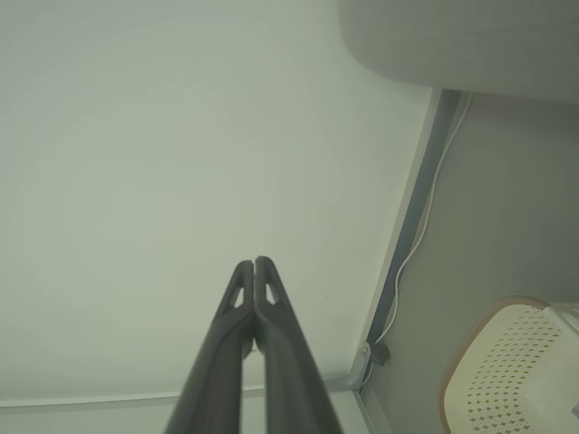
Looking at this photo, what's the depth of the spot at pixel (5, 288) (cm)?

about 61.6 centimetres

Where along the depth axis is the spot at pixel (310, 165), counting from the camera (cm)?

about 69.0 centimetres

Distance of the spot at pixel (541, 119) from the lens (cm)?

about 52.4 centimetres

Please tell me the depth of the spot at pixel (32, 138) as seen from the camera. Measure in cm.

about 51.4 centimetres

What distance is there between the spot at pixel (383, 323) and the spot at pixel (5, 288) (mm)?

about 1064 millimetres

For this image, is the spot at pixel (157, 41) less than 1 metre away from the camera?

yes

